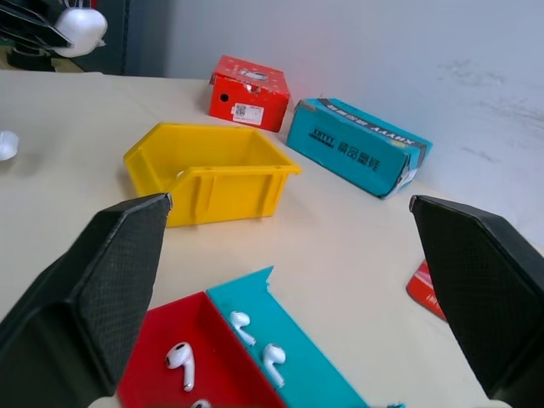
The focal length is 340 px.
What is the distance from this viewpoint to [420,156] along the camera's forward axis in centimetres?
60.6

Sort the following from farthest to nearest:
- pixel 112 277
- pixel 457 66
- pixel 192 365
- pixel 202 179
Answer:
pixel 457 66, pixel 202 179, pixel 192 365, pixel 112 277

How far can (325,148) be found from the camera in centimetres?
63.8

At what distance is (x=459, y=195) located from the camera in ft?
2.305

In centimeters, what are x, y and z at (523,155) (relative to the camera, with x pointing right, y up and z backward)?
(48.3, 8.9, -62.6)

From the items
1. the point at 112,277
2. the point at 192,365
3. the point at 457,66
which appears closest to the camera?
the point at 112,277

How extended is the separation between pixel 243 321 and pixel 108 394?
220mm

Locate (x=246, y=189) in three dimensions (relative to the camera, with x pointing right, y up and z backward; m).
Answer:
(-0.025, 0.015, -0.388)

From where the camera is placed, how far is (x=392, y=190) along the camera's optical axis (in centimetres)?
58.3

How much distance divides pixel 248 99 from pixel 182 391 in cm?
57.8

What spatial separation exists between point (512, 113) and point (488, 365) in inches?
28.57

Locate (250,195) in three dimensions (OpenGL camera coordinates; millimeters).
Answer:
(-21, 9, -399)

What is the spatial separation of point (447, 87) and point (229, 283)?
642 mm

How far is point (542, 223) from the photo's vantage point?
0.626m

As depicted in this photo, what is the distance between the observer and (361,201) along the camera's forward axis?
0.571 metres

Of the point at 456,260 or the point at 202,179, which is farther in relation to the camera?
the point at 202,179

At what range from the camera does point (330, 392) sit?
0.255 metres

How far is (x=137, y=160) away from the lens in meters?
0.392

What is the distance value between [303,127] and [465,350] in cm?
61.3

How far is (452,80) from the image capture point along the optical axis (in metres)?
0.671

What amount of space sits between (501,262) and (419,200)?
0.037 meters

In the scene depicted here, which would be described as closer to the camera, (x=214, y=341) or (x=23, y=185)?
(x=214, y=341)

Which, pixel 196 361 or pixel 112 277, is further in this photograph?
pixel 196 361
